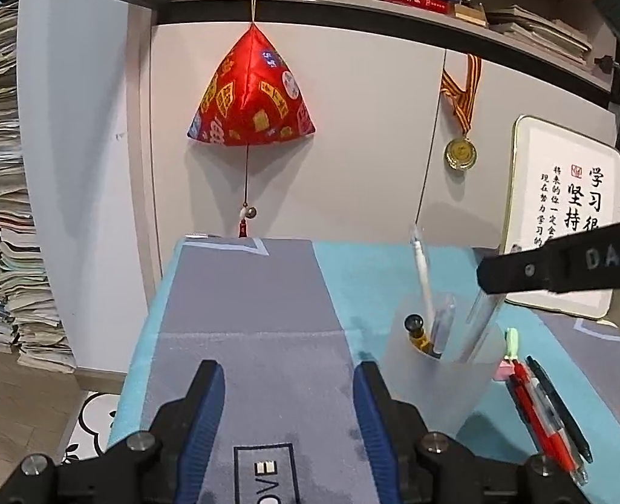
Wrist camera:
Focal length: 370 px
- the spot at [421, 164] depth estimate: 681 millimetres
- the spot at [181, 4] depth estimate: 518 millimetres
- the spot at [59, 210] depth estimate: 581 millimetres
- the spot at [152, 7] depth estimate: 480 millimetres
